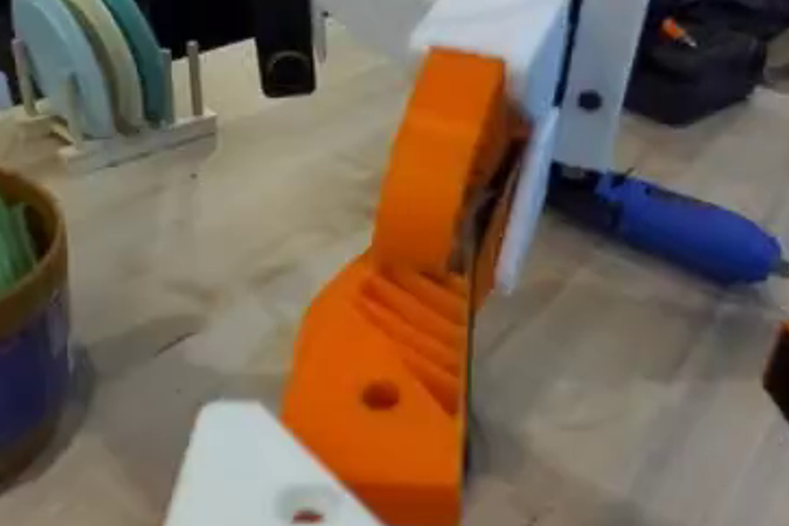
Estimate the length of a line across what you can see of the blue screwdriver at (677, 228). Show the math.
Physical size: about 4.2 cm
Edges: (666, 256), (690, 198)
Size in the image = sqrt((690 - 666)^2 + (256 - 198)^2) = 63 px
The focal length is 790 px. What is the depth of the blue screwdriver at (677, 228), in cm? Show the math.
Distance from the camera = focal length * physical size / size in the image = 790 * 4.2 / 63 = 52.7 cm
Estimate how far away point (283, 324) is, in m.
0.453
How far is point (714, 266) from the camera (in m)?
0.528
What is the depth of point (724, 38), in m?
0.789
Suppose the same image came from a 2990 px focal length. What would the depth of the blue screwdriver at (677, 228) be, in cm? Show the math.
Distance from the camera = focal length * physical size / size in the image = 2990 * 4.2 / 63 = 199.3 cm
